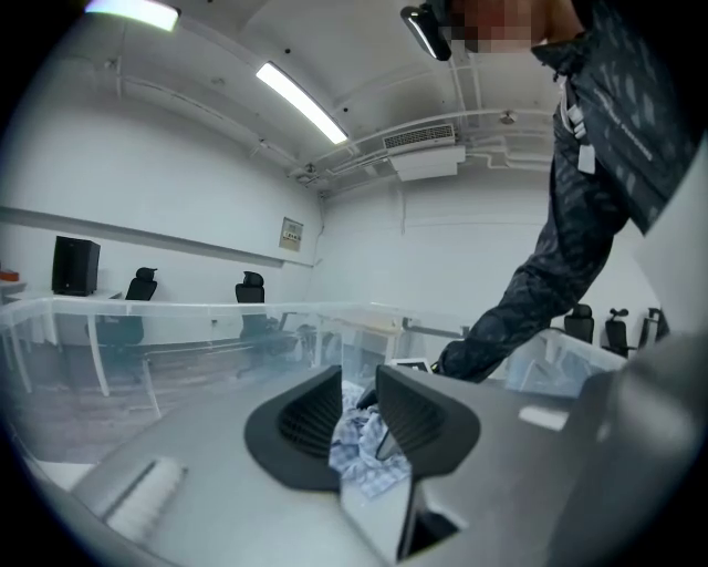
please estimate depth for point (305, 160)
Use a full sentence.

The distance between the lens and point (305, 160) is 7.6 ft.

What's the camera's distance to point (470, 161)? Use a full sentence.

From the viewpoint of this photo, point (470, 161) is 6.1 ft away.

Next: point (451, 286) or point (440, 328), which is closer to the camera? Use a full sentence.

From the camera's viewpoint, the closer of point (451, 286) and point (440, 328) is point (440, 328).

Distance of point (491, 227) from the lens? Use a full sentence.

The estimated depth of point (491, 227) from the camera is 6.0 ft.

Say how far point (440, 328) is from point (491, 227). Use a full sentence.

Point (491, 227) lies at a distance from point (440, 328) of about 7.5 ft.

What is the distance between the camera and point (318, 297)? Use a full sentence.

The depth at point (318, 297) is 10.4 ft.

